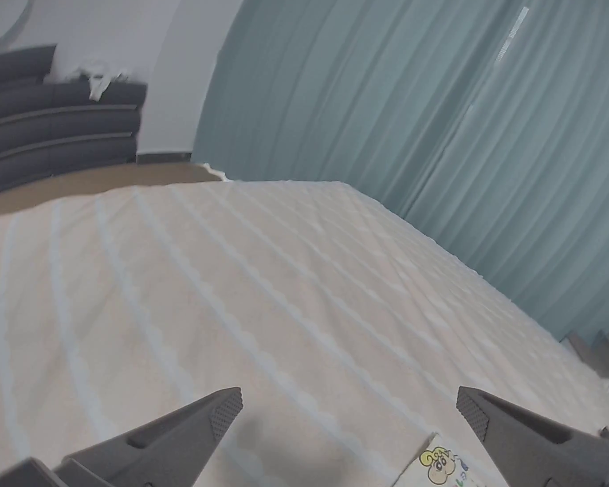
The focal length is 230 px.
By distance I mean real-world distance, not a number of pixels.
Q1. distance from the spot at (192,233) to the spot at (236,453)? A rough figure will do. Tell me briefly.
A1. Just about 302 millimetres.

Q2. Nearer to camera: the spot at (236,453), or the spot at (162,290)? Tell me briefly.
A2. It's the spot at (236,453).

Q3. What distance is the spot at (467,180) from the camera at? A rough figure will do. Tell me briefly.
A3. Looks like 907 millimetres.

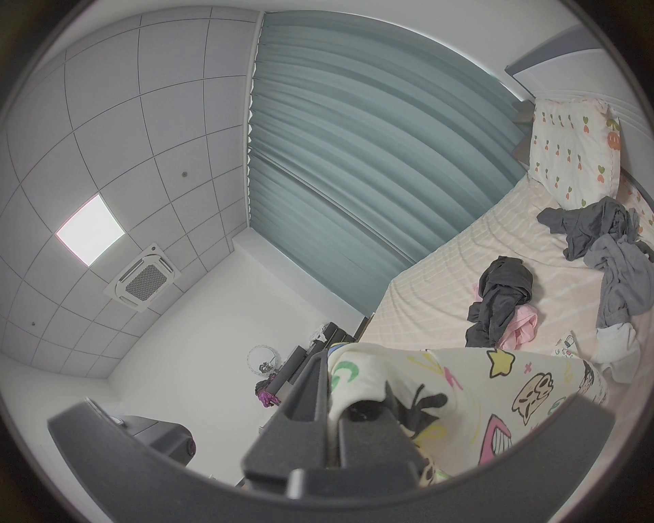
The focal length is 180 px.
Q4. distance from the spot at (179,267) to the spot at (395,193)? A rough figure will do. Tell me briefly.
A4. Just about 3168 millimetres.

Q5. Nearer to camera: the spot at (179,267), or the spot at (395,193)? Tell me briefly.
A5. It's the spot at (395,193).

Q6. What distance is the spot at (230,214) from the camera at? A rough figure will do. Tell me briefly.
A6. Looks like 2697 millimetres.

